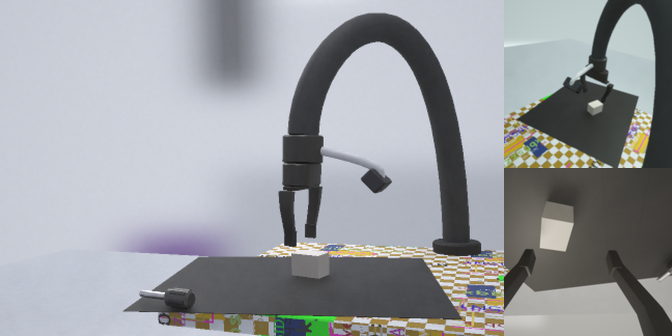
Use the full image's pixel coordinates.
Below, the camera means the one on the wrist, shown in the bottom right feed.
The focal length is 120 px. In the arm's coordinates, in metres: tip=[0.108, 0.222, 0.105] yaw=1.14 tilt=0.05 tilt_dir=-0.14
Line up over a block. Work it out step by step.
Block: at (556, 226)
Spot straight below the gripper: (571, 224)
Offset right in the picture ≈ -0.017 m
Offset up in the picture ≈ 0.025 m
Picture right, in the arm's axes = (cos(yaw), sin(yaw)) = (cos(1.14), sin(1.14)) = (0.418, 0.909)
Picture up, in the arm's axes = (-sin(yaw), cos(yaw)) = (-0.909, 0.418)
Move = offset right * picture right + offset up * picture up = -0.017 * (0.418, 0.909) + 0.025 * (-0.909, 0.418) = (-0.030, -0.005) m
Target = tip + move = (0.108, 0.222) + (-0.030, -0.005) = (0.078, 0.217) m
Length of the move = sqrt((-0.030)^2 + (-0.005)^2) = 0.030 m
Lined up to begin with (within 0.02 m)? 0.030 >= 0.02, so no
